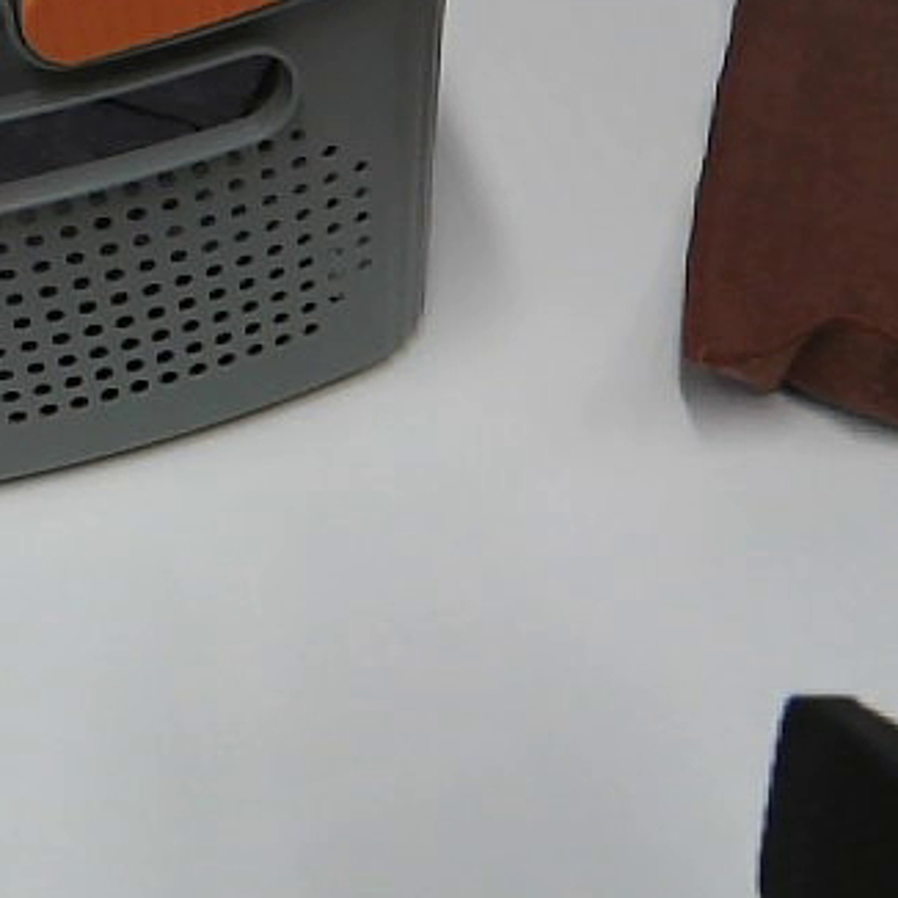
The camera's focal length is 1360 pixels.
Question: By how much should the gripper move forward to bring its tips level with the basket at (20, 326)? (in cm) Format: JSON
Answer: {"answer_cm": 30.7}

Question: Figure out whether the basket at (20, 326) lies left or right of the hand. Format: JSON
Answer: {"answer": "left"}

